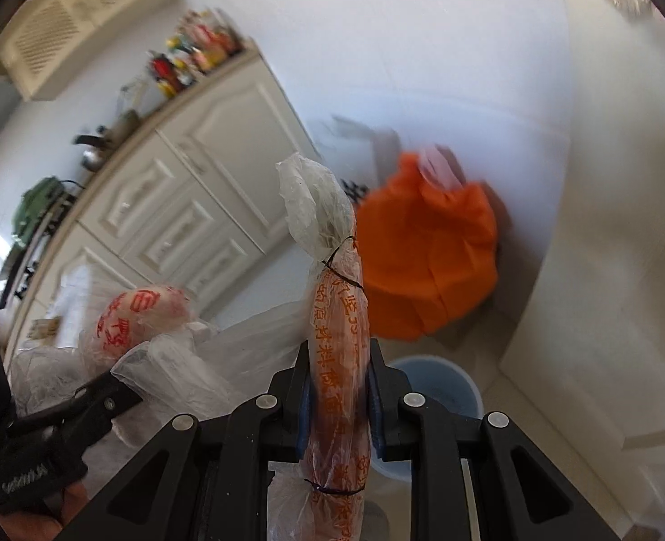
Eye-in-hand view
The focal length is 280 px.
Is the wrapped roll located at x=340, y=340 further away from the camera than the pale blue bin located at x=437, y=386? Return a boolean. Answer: False
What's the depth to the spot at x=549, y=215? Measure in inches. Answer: 13.4 in.
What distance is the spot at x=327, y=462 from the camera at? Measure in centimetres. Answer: 7.9 cm.
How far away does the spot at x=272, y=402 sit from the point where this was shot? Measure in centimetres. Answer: 7.4 cm.
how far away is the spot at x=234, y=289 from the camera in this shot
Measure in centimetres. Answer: 113.5 cm.
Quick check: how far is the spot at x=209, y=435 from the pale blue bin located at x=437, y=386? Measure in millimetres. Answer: 620 mm.
